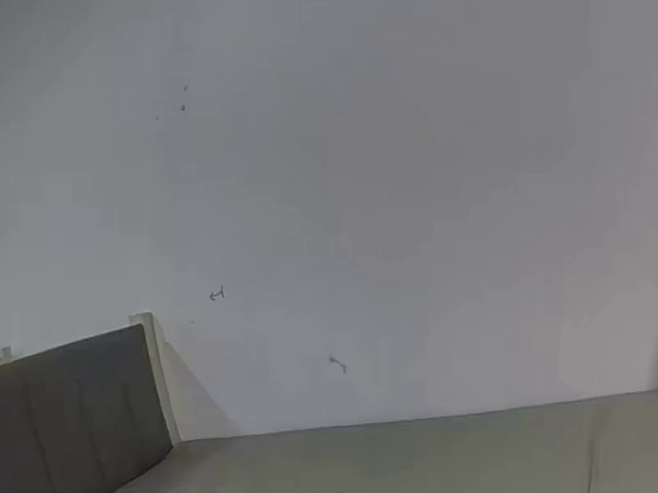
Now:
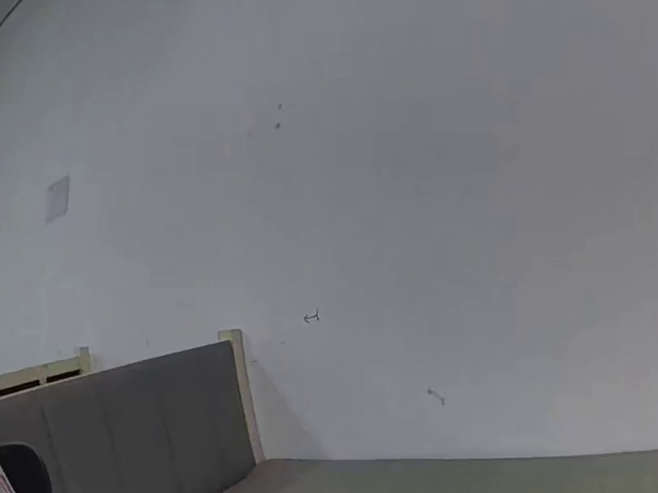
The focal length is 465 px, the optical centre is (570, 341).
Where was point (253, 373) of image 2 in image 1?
[165, 356]
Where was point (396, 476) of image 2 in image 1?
[304, 444]
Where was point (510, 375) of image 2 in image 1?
[407, 338]
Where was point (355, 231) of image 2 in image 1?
[255, 208]
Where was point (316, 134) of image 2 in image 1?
[218, 116]
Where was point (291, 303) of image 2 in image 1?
[198, 283]
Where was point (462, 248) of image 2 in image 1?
[356, 218]
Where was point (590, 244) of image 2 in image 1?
[477, 207]
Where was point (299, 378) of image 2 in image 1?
[208, 357]
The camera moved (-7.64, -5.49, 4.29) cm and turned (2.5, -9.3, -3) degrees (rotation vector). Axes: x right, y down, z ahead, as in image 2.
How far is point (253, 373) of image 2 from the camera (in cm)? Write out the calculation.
Match in image 1: (165, 356)
Lens distortion: too large to triangulate
Estimated depth ≈ 113.3 cm
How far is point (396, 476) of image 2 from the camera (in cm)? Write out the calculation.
Match in image 1: (304, 444)
Lens distortion: too large to triangulate
Estimated depth ≈ 103.2 cm
